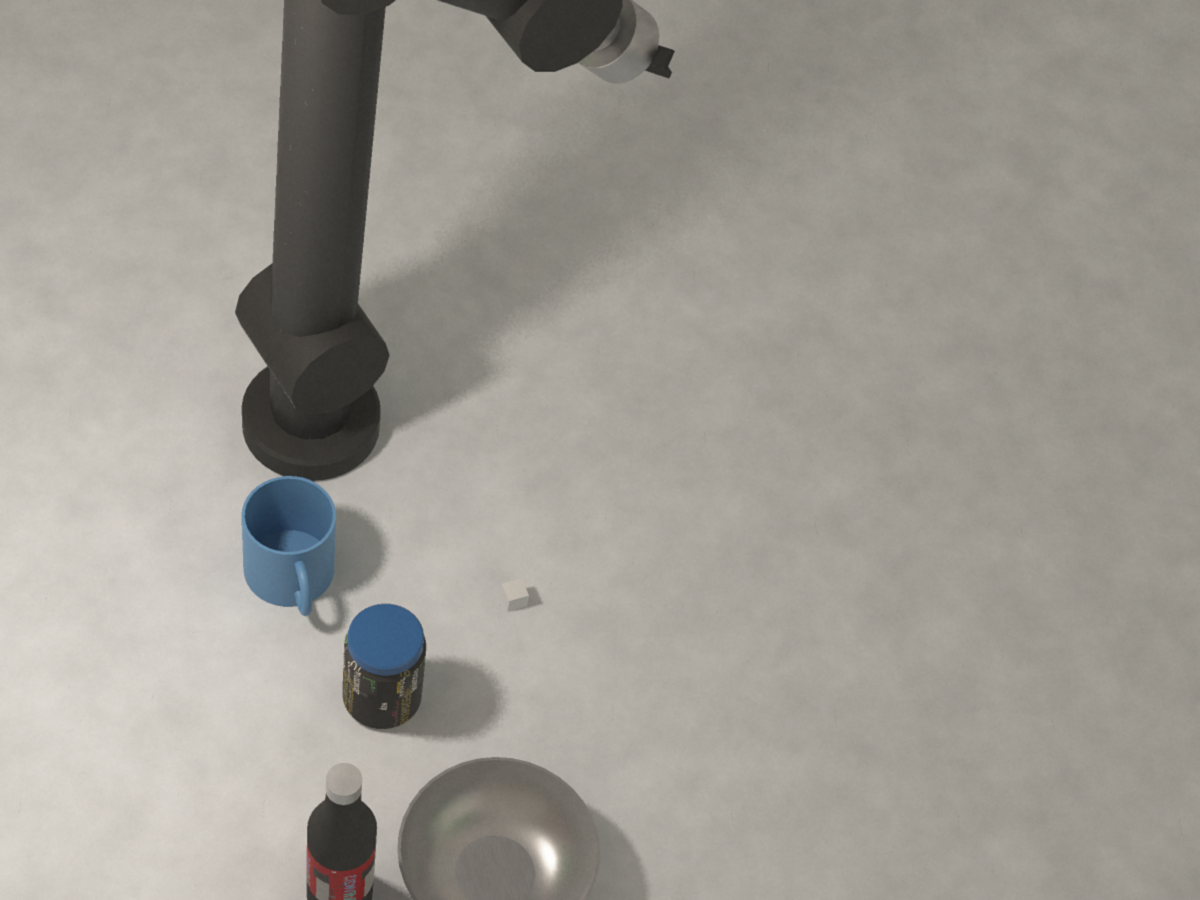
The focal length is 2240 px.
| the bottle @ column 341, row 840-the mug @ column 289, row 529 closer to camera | the bottle |
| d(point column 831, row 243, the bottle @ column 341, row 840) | 3.3 feet |
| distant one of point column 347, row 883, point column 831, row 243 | point column 831, row 243 |
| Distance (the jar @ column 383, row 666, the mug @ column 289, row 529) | 0.9 feet |
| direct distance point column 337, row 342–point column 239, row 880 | 1.7 feet |
